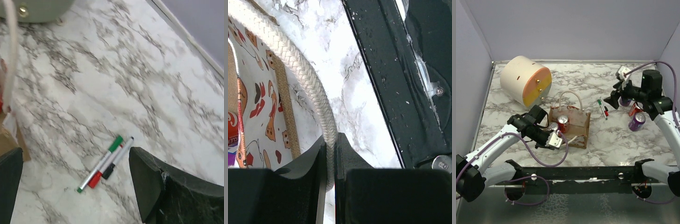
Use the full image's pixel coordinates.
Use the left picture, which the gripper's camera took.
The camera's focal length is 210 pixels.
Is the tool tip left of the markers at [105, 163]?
Yep.

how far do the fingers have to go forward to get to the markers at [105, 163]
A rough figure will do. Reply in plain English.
Moving straight along its axis, the tool tip reaches the level of the markers at [105, 163] after 12cm.

